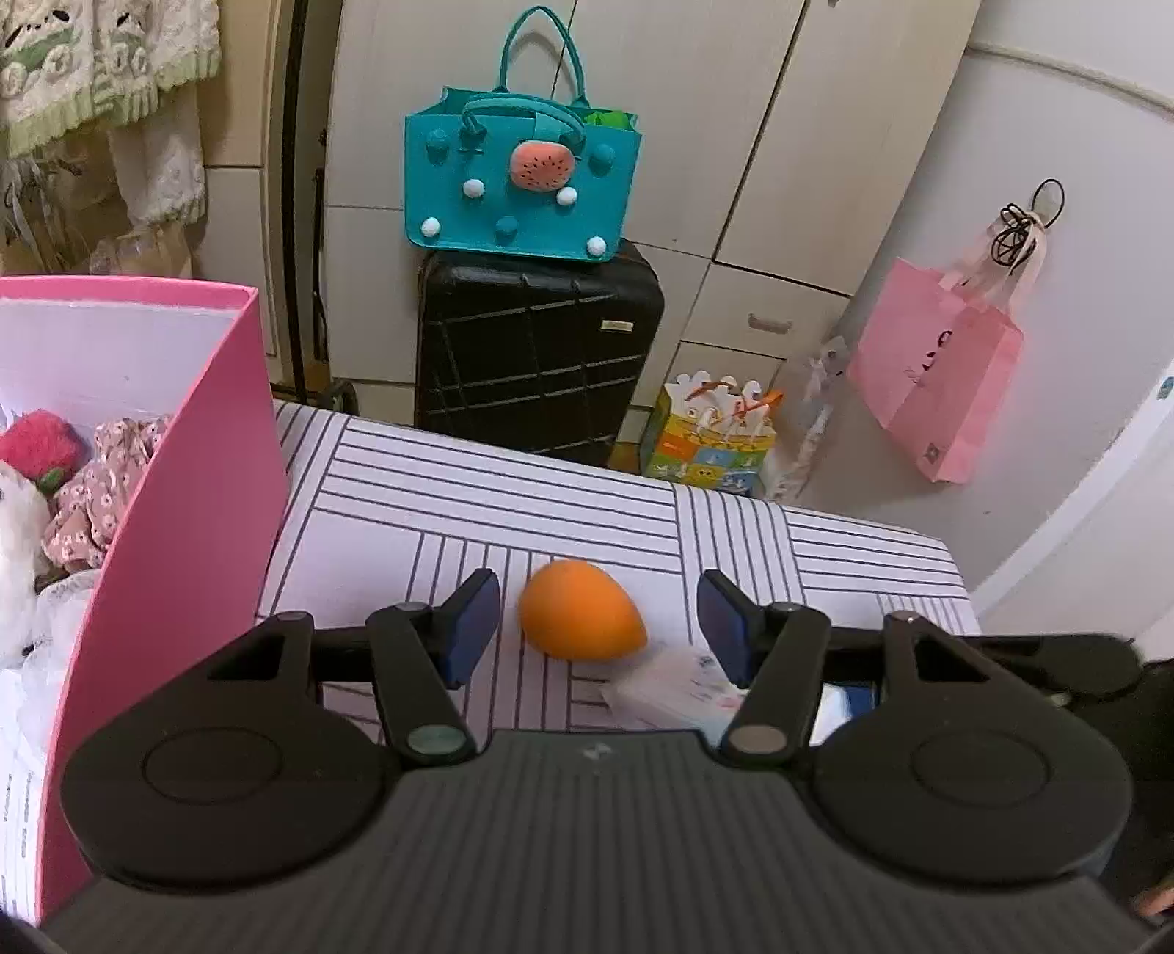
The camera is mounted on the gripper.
Between the pink box at pixel (185, 356) and the teal bag at pixel (515, 173), how far is it?

20.1 inches

What's the distance from my viewpoint to the black suitcase?

30.1 inches

How do the pink bag at pixel (935, 359) and the orange soft ball compare, which is closer to the camera?

the orange soft ball

Depth of the pink box from the viewer?

6.5 inches

